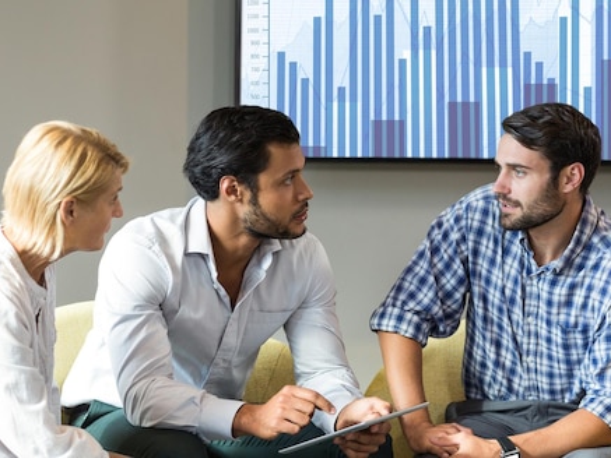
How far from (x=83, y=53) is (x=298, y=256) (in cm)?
112

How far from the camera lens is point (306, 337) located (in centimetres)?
285

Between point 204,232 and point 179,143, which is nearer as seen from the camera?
point 204,232

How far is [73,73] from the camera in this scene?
11.6 feet

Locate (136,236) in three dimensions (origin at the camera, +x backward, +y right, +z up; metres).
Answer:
(-2.70, -0.39, -0.02)

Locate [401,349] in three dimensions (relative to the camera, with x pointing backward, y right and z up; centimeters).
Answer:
(-285, 23, -29)

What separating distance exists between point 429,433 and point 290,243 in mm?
564

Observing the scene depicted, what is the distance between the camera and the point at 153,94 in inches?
140

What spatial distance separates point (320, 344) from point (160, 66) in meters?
1.14

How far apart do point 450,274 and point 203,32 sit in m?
1.16

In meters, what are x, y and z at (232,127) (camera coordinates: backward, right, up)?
(-2.73, -0.17, 0.23)

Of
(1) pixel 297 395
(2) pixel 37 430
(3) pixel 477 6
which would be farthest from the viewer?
(3) pixel 477 6

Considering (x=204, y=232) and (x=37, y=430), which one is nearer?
(x=37, y=430)

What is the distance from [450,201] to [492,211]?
26.7 inches

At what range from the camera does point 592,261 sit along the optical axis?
2764 mm

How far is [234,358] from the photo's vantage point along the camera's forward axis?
9.16ft

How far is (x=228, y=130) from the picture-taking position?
273 cm

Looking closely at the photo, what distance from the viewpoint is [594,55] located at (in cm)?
344

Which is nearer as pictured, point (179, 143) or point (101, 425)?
point (101, 425)

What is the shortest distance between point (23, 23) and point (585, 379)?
6.42ft

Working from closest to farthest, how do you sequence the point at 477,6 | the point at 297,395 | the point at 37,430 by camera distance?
1. the point at 37,430
2. the point at 297,395
3. the point at 477,6

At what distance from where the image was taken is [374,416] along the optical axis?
250cm

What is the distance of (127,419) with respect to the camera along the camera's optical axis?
2.62 meters
